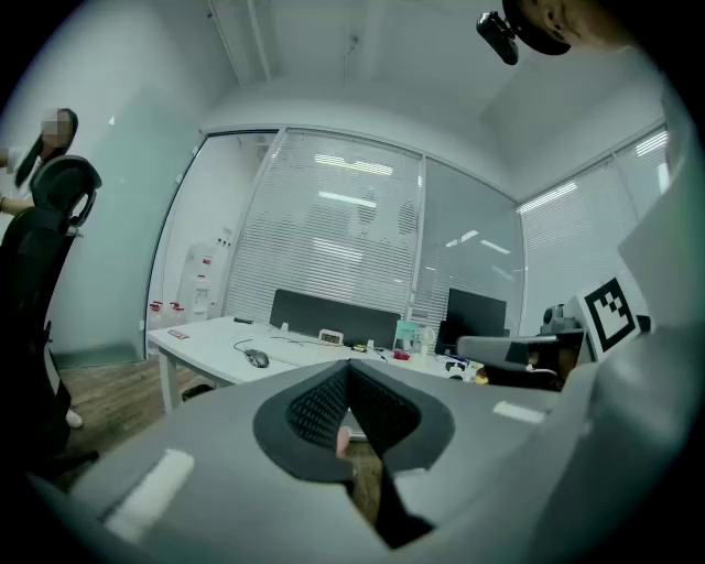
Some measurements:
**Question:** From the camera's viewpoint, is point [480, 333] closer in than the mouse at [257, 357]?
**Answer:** Nope.

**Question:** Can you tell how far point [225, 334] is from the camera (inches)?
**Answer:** 25.7 in.

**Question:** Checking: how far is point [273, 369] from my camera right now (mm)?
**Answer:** 501 mm.

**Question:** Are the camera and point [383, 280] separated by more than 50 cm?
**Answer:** Yep.

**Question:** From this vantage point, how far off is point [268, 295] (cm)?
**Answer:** 101.6 cm.

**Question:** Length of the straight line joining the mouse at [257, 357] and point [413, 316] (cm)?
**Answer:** 94.9 cm.

